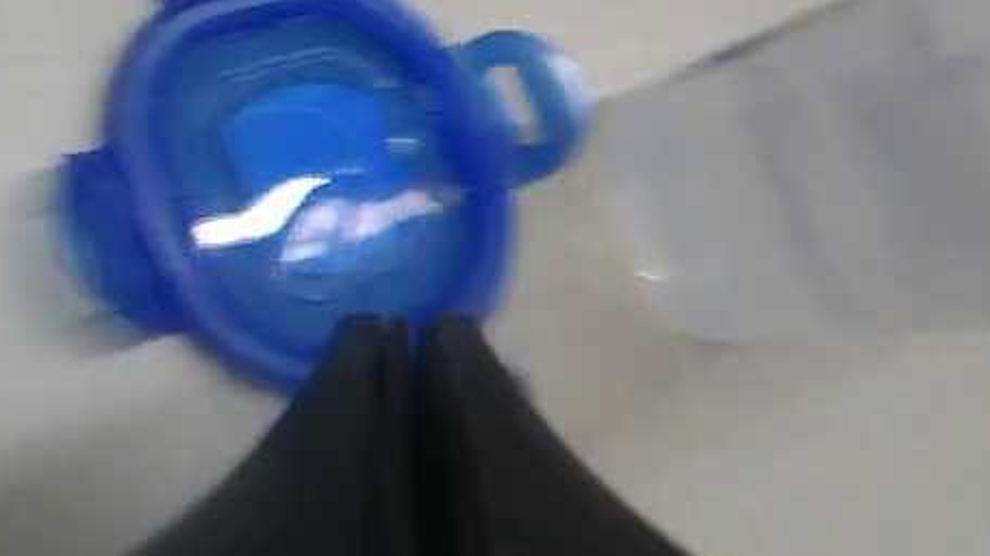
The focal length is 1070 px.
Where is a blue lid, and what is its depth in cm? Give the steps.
Position in the image: (307, 163)
Endpoints: (125, 54), (508, 254)
Size in pixels = √((508 - 125)² + (254 - 54)²) = 432 px
Physical size ≈ 8.9 cm
Depth = focal length · physical size / size in pixels = 1070 · 8.9 / 432 = 22.0 cm
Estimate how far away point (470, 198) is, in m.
0.23
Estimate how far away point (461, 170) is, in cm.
23.1
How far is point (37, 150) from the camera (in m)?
0.19
